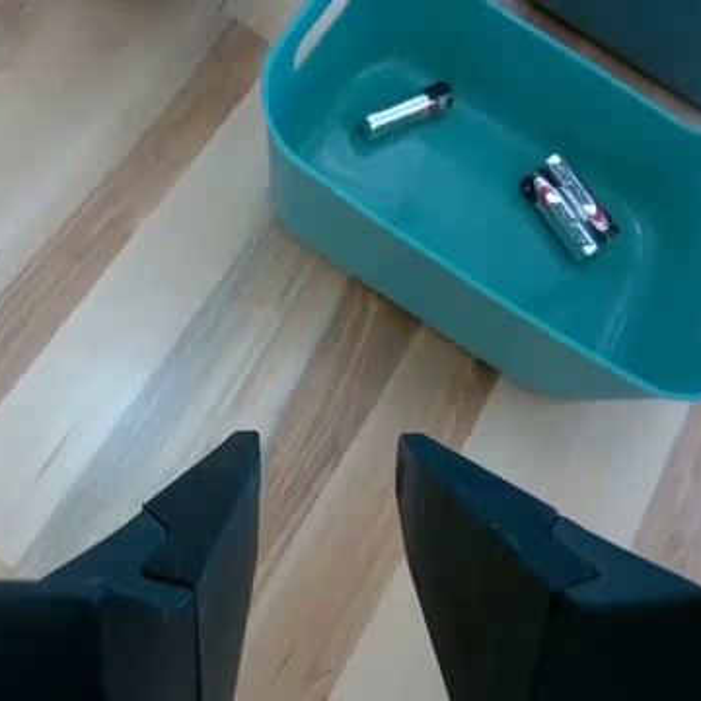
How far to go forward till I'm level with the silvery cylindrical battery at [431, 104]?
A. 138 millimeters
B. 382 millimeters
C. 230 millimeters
C.

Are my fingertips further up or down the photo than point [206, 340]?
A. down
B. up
A.

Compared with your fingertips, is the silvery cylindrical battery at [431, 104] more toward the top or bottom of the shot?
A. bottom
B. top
B.

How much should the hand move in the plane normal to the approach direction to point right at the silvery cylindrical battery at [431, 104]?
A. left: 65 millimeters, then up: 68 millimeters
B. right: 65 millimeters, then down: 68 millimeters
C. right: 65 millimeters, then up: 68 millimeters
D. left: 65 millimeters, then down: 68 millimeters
C.

